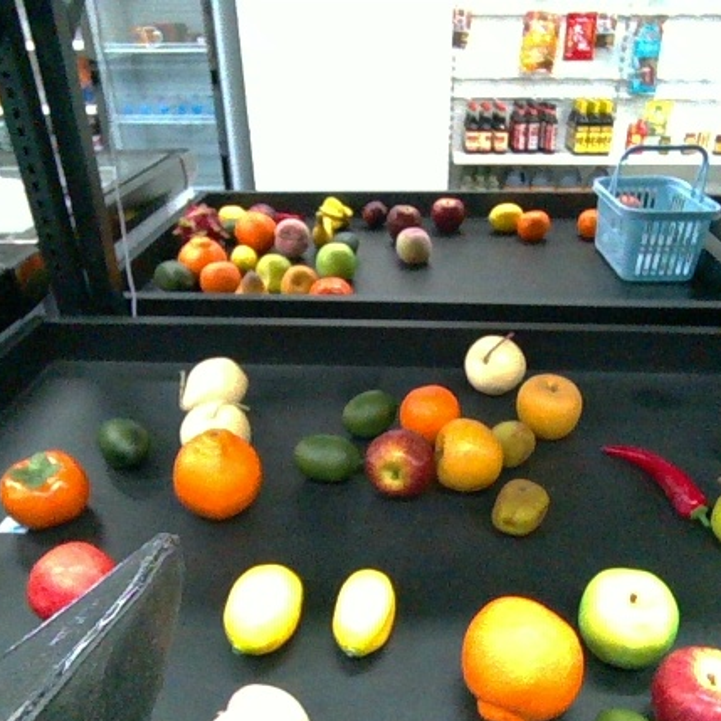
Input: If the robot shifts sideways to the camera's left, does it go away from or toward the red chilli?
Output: away from
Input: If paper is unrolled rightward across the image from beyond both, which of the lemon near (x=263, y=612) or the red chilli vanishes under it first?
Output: the lemon
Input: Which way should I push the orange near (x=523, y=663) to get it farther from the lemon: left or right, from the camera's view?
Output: right
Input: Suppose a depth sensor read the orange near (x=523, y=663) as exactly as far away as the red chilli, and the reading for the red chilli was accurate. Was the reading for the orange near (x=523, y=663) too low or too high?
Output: too high
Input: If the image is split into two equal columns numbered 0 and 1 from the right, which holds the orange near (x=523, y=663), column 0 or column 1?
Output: column 0
